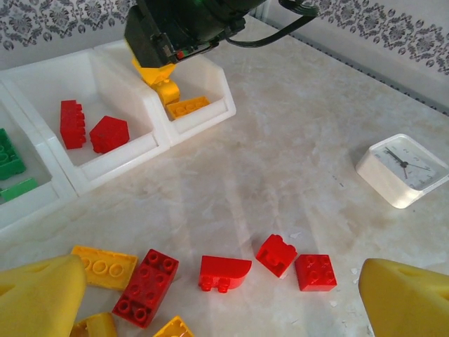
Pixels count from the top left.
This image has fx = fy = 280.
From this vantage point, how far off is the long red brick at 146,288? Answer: about 10 in
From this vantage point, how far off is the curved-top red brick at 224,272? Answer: about 10 in
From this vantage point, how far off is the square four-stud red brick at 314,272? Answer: about 11 in
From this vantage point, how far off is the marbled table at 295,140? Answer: about 17 in
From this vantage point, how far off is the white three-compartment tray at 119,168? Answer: about 12 in
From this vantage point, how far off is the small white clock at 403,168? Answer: about 15 in
